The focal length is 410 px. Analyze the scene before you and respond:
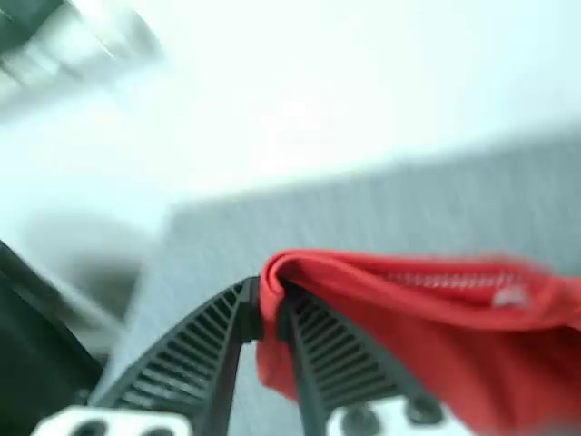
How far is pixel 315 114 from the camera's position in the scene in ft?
1.68

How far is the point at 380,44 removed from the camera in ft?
1.39

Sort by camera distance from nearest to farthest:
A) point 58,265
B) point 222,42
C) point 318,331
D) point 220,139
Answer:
point 318,331 < point 222,42 < point 220,139 < point 58,265

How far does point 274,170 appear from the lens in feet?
1.98

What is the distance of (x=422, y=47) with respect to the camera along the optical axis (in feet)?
1.38

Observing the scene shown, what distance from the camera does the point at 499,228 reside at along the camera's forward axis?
0.42 m

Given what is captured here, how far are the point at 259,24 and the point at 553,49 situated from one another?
293mm

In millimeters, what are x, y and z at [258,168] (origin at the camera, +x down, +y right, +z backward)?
(-75, -46, -609)

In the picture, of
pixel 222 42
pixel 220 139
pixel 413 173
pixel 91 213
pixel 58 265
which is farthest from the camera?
pixel 58 265

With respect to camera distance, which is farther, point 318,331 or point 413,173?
point 413,173

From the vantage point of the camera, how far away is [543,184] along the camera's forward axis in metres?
0.43

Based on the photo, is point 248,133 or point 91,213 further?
point 91,213

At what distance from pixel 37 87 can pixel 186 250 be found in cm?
29.9

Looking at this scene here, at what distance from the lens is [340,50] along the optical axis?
0.44 m

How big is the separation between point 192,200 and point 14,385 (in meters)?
0.41

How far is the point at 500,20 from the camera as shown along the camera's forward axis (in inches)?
15.26

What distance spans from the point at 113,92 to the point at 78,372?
0.46 m

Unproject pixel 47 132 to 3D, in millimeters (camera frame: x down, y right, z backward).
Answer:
(-133, -370, -631)

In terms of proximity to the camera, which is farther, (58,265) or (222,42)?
(58,265)

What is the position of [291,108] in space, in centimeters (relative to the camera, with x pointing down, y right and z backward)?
(-13.7, 0.4, -51.1)

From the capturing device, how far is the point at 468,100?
0.46 m

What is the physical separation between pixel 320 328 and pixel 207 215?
555mm

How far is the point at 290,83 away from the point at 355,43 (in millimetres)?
89
